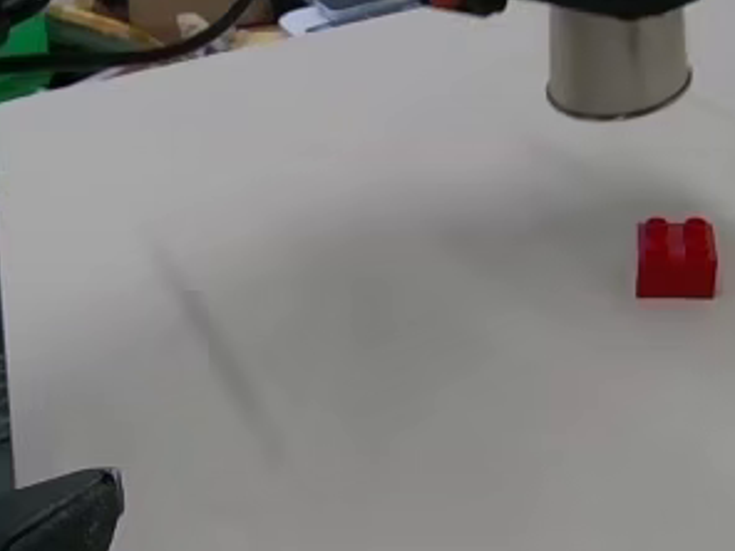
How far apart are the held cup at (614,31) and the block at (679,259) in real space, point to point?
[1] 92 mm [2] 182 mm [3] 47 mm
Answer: [1] 92 mm
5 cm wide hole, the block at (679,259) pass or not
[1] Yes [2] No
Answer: [1] Yes
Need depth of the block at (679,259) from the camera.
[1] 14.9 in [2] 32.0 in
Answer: [1] 14.9 in
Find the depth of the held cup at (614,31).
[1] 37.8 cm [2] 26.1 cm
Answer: [1] 37.8 cm
